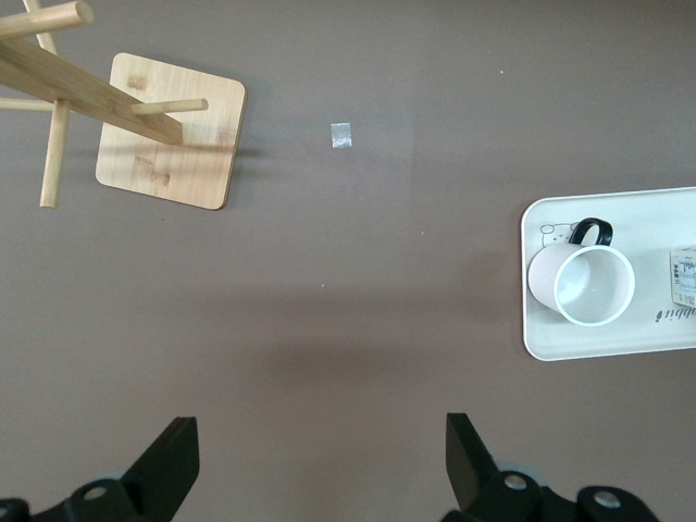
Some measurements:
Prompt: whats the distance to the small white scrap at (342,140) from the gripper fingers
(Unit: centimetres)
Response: Around 42.9 centimetres, I'd say.

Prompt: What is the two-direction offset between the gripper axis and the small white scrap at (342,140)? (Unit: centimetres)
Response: The gripper should go 0.2 centimetres to the left and 18.7 centimetres up.

